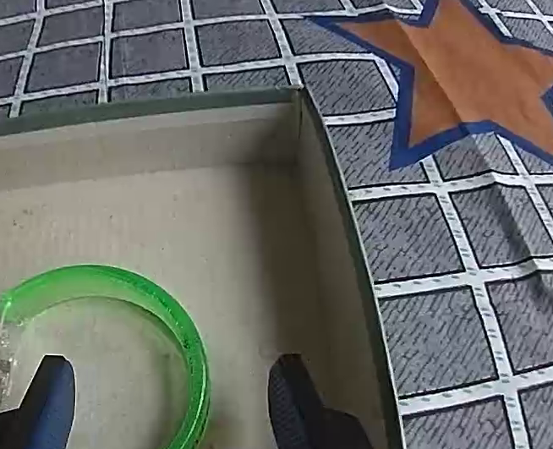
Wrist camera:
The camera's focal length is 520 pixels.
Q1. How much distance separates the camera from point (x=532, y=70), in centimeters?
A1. 24.3 cm

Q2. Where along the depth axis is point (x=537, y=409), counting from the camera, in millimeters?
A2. 147 mm

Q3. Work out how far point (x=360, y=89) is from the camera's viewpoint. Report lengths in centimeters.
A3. 22.6 cm

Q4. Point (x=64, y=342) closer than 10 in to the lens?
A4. Yep

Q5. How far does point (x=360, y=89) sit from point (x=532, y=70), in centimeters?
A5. 10.3 cm

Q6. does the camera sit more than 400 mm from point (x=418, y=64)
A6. Nope

